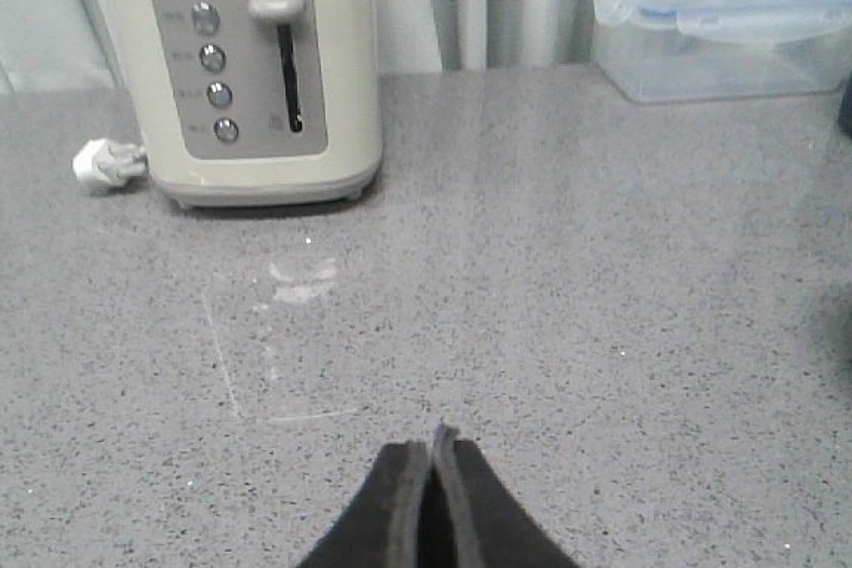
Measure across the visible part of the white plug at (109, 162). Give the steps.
True span ≈ 3.3 cm
Endpoints: (106, 137), (113, 187)
Span in pixels = √((113 − 106)² + (187 − 137)²) = 50 px
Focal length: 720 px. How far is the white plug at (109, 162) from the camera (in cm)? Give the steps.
Depth = focal length × true span / span in pixels = 720 × 3.3 / 50 = 47.5 cm
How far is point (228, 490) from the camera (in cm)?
30.1
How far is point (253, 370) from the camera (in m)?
0.359
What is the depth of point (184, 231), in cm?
46.2
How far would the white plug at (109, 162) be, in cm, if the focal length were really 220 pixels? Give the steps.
Depth = focal length × true span / span in pixels = 220 × 3.3 / 50 = 14.5 cm
